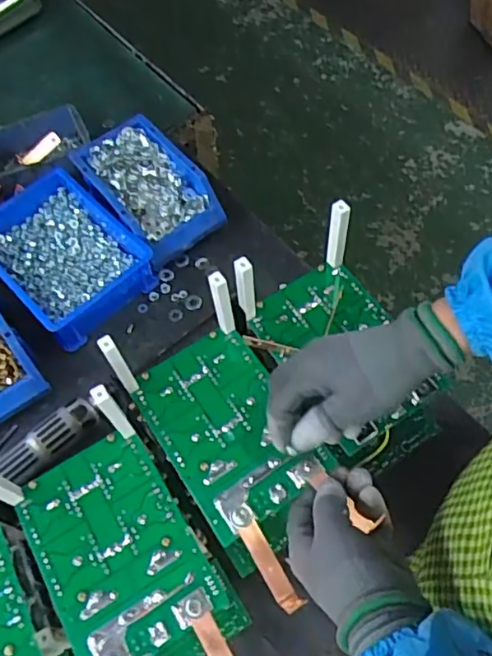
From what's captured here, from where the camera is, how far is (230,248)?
0.74 m

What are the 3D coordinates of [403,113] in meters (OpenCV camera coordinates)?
(0.483, -0.656, 1.782)

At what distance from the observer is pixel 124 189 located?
28.58 inches

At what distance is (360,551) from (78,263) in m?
0.50

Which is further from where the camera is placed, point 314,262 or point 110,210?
point 314,262

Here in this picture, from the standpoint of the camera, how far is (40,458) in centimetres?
59.6

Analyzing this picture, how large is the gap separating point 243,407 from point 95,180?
37.4 cm

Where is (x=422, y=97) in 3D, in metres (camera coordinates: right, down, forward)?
(0.548, -0.716, 1.805)

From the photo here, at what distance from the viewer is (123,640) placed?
42.6cm

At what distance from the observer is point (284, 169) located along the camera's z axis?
1.69 metres

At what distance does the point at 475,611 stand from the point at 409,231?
51.86 inches

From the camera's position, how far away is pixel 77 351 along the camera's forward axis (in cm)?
68.8

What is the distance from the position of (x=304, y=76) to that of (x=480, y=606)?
5.855 ft

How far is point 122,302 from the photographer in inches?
27.79

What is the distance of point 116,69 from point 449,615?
83.5cm

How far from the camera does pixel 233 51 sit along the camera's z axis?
6.326ft

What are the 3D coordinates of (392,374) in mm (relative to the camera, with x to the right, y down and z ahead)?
(105, 33, 417)

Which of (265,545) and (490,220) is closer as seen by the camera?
(265,545)

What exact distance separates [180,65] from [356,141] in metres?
0.64

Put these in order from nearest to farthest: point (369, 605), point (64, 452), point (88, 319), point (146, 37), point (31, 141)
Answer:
point (369, 605), point (64, 452), point (88, 319), point (31, 141), point (146, 37)

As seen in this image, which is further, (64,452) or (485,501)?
(64,452)

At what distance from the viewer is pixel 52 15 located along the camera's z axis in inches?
37.65

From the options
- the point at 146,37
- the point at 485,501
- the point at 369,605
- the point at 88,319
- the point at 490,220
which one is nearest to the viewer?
the point at 369,605
